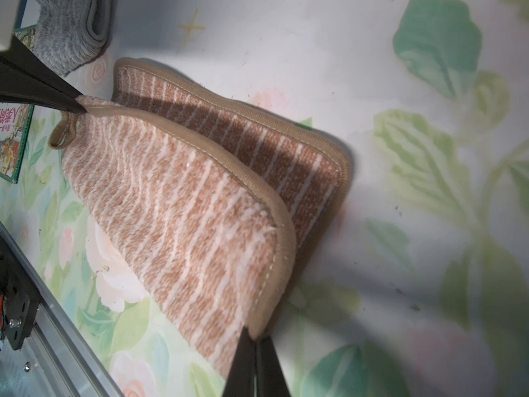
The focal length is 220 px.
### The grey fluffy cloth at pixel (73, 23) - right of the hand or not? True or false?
false

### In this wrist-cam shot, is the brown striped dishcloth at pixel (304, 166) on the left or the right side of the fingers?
right

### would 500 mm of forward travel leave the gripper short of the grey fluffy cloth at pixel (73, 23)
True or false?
false

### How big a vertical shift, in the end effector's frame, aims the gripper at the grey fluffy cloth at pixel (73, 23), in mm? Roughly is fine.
145 mm up

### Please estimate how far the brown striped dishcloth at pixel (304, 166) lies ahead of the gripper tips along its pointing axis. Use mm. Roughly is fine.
59 mm

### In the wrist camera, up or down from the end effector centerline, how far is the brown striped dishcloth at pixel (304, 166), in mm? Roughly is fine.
50 mm up

